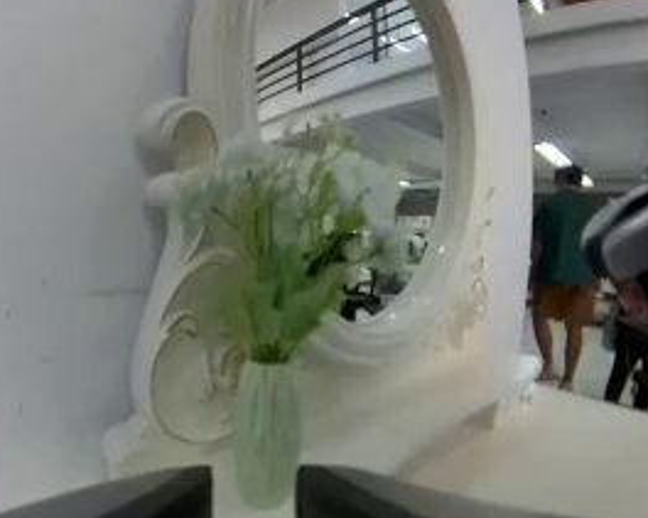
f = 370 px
Say which is more distant from the camera: point (153, 40) or the spot @ (570, 455).
The spot @ (570, 455).

Please tell me whether point (371, 352) or point (148, 448) is farther from the camera.
Point (371, 352).

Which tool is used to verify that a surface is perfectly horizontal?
A spirit level

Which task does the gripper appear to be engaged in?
Grasping or placing a vase

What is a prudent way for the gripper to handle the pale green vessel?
Gently, keeping it upright

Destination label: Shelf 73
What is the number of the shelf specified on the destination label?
The destination label specifies shelf 73.

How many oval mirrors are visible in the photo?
One

